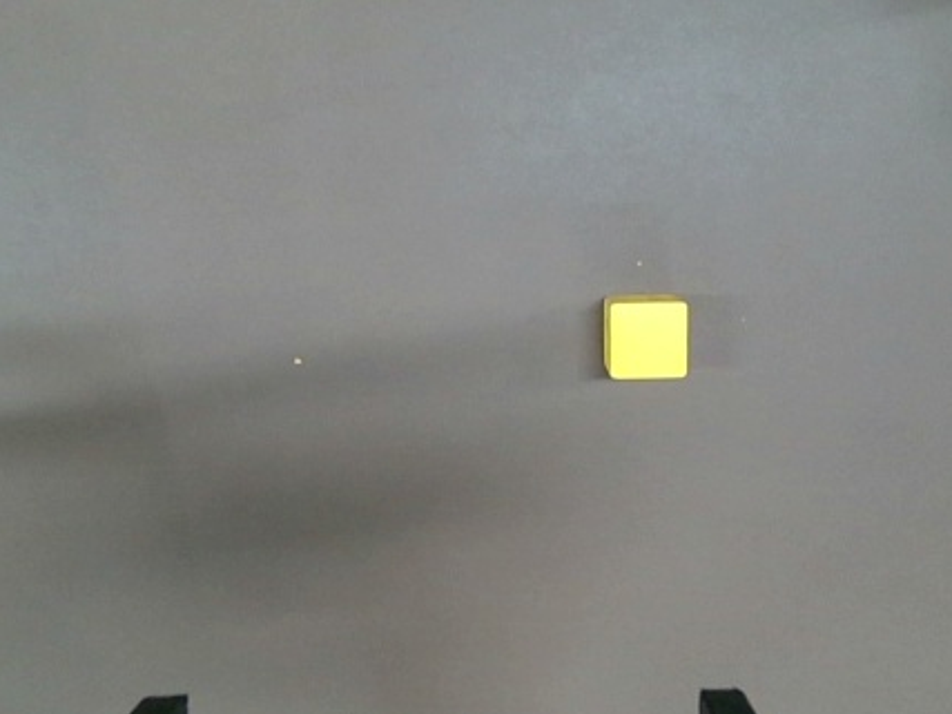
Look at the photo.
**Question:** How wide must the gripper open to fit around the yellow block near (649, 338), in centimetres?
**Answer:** 5.5 centimetres

